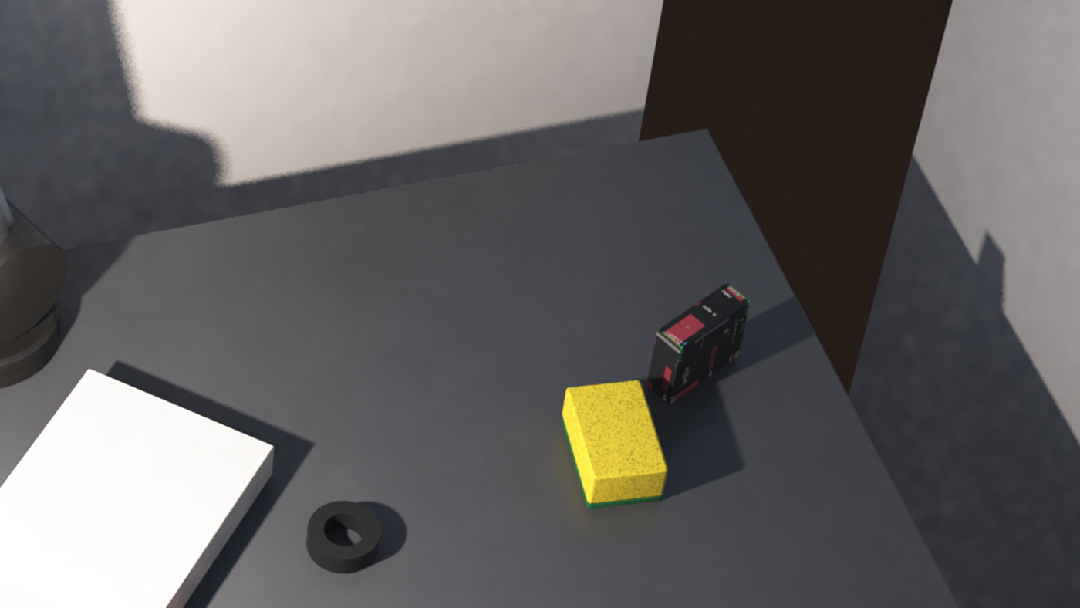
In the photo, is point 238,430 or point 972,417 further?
point 972,417

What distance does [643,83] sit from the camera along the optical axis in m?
3.095

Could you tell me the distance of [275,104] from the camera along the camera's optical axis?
294.5 cm

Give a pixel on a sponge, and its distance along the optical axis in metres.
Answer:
(614, 444), 2.640 metres

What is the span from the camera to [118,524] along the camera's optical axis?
8.343 feet

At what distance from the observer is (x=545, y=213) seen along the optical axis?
285.5 cm

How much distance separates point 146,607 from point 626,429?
41.6cm

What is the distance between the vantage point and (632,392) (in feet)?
8.786

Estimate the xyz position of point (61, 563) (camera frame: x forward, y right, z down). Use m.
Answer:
(2.513, -0.361, 0.196)

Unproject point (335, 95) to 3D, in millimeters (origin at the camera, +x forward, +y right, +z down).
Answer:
(2963, -182, -185)

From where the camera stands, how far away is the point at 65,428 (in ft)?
8.529

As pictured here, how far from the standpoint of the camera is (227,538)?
2583mm

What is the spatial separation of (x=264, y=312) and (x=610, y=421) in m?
0.310

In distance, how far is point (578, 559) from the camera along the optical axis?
2.610 metres

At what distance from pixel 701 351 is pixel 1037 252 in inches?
14.03

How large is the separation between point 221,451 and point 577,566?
0.957 feet

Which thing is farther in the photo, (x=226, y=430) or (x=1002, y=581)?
(x=1002, y=581)

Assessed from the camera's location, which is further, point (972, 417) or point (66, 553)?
point (972, 417)
